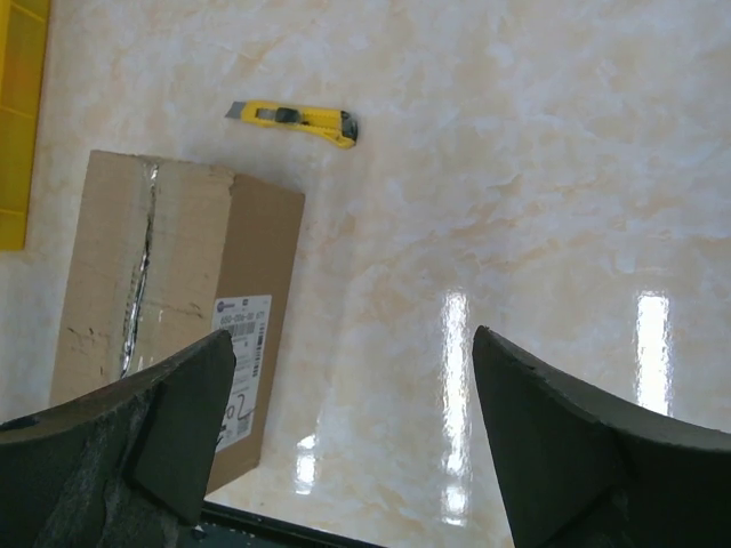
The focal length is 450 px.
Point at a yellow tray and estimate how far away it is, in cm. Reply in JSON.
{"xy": [24, 17], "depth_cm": 54.6}
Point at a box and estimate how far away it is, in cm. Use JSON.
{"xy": [184, 248], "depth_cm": 34.3}
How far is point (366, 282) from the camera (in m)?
0.394
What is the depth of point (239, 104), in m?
0.454
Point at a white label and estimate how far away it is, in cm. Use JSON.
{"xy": [242, 316], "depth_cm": 36.3}
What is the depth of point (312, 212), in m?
0.418
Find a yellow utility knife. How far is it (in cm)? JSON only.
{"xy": [336, 126], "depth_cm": 40.2}
